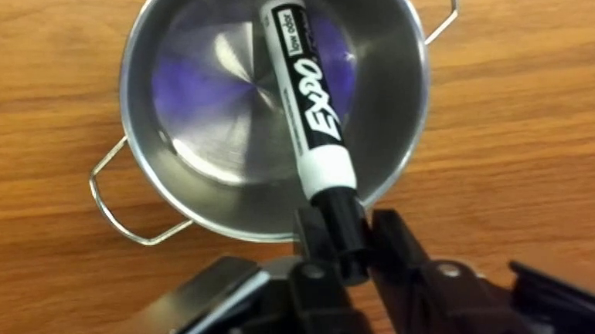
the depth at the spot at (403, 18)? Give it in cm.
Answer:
Its depth is about 17.7 centimetres.
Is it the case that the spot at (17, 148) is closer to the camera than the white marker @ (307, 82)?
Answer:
No
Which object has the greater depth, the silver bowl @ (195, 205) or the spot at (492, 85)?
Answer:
The more distant is the spot at (492, 85).
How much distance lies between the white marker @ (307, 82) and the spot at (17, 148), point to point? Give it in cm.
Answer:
12.9 centimetres or so.
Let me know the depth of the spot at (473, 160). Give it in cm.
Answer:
Estimated at 26.5 centimetres.
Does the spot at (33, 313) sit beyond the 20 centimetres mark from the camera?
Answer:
Yes
